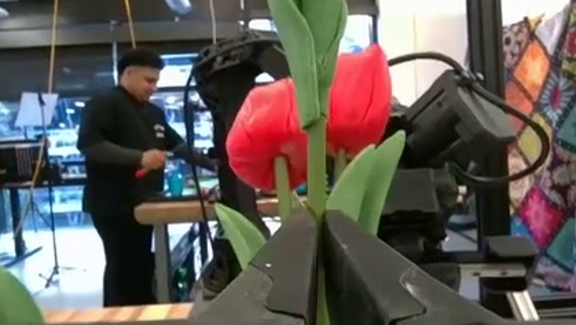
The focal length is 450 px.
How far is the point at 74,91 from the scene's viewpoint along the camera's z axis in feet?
14.33

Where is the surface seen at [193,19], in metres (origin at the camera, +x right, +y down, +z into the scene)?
(-0.975, -1.461, 4.517)

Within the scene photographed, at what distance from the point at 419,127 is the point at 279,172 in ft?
0.85

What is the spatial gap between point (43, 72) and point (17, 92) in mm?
316

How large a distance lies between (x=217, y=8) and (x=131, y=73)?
284.5cm

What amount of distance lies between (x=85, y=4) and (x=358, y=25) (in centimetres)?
279.3

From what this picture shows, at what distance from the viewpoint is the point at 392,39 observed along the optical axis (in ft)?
14.93

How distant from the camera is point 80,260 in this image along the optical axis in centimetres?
373.3

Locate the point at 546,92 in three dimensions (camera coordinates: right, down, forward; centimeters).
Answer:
(154.6, -41.6, 267.2)

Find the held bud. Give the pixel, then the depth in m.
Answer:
(307,116), 0.111 m

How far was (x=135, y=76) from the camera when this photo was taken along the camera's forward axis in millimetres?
1976

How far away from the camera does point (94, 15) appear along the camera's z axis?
4380 mm

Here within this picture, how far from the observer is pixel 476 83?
1.206 feet

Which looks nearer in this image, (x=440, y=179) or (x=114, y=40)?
(x=440, y=179)

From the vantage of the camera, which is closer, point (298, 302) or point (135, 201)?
point (298, 302)

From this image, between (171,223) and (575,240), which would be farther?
(575,240)

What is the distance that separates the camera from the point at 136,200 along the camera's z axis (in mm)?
1921

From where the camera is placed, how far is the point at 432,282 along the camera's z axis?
6.9 cm
